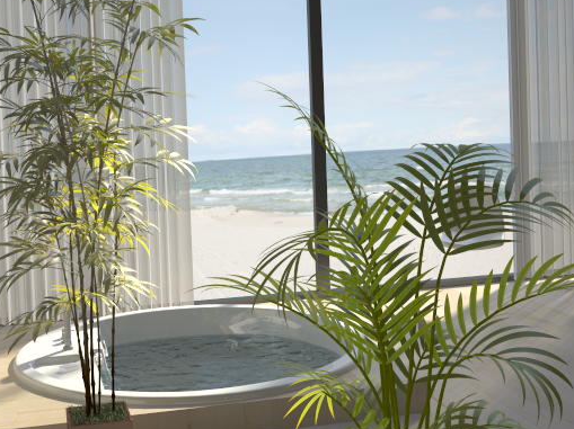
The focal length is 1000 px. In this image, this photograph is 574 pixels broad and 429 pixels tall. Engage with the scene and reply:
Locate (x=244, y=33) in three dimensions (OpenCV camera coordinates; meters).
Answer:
(-0.70, -2.98, 16.21)

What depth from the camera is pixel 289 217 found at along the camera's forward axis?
16.7m

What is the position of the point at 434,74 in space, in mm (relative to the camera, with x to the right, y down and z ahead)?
(2459, -2328, 16532)

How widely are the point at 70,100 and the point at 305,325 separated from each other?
2.47 metres

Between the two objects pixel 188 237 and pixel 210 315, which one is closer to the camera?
pixel 210 315

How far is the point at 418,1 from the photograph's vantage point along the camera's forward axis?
16.4 metres

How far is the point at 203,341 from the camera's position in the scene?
17.1ft

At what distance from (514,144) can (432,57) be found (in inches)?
410

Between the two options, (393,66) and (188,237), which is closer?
(188,237)

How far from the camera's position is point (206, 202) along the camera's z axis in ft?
54.0

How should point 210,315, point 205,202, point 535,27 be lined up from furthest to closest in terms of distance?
point 205,202 → point 535,27 → point 210,315

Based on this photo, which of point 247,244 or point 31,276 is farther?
point 247,244

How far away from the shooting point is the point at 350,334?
2302mm

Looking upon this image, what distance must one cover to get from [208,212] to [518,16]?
1061 cm

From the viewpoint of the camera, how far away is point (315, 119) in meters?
6.10

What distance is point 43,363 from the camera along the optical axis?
4.47 m

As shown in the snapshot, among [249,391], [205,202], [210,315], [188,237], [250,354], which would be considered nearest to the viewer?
[249,391]

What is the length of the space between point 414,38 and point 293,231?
12.4 ft

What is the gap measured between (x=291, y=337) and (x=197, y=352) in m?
0.52

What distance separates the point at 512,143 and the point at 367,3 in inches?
413

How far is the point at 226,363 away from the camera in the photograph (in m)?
4.80

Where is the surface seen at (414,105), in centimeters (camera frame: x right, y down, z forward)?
(212, -183, 1659)

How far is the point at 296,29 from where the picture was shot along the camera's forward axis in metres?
16.3
